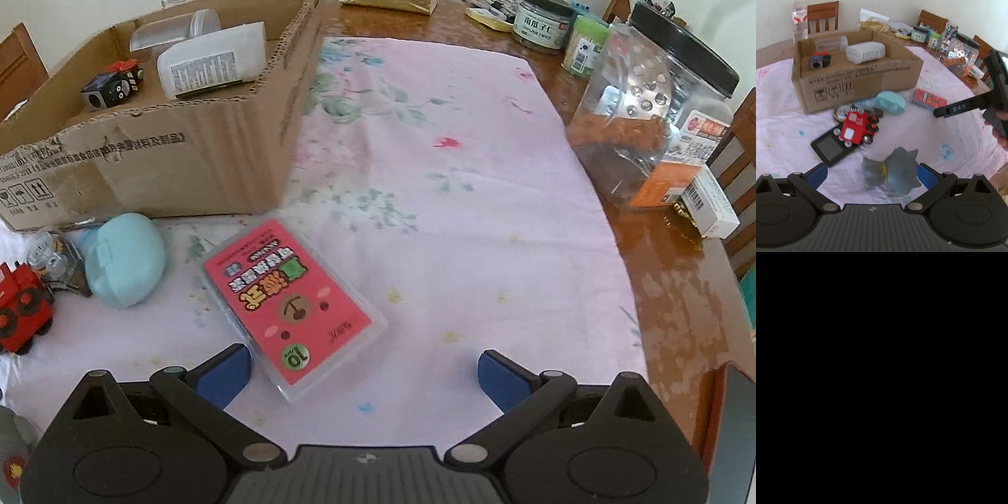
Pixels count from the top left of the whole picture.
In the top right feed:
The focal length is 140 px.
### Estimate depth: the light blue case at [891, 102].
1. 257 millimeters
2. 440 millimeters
1

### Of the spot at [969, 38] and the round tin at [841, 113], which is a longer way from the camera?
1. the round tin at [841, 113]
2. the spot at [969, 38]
2

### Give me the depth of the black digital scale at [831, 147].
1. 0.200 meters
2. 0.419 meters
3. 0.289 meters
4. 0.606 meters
1

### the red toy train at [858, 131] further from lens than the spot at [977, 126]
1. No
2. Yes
1

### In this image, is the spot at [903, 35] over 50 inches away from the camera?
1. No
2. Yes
1

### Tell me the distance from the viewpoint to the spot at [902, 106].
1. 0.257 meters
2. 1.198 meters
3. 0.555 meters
1

